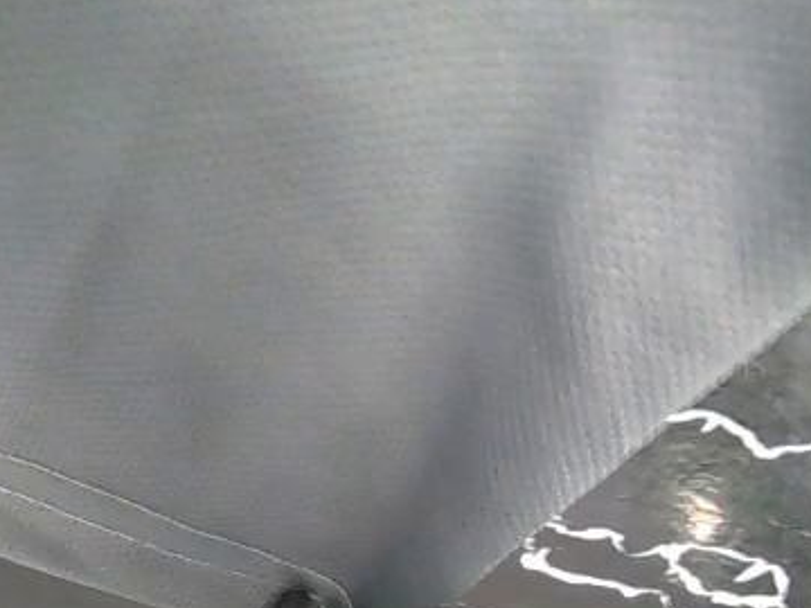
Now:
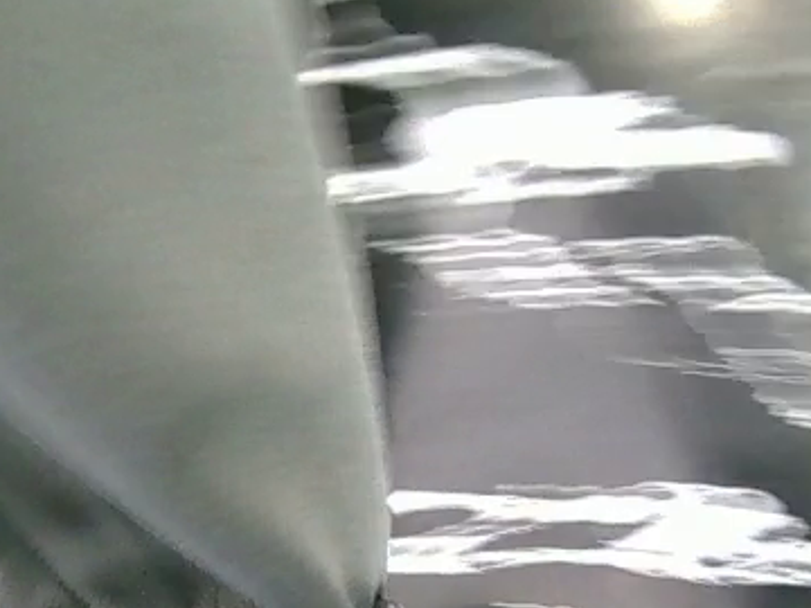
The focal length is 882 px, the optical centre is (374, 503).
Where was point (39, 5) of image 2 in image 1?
out of view
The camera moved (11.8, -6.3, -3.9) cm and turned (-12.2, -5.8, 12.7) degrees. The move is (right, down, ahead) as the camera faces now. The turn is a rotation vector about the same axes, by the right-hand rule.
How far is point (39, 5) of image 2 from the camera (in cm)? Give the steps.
Match in image 1: out of view, so can't triangulate
Depth by eye ≈ 7.6 cm
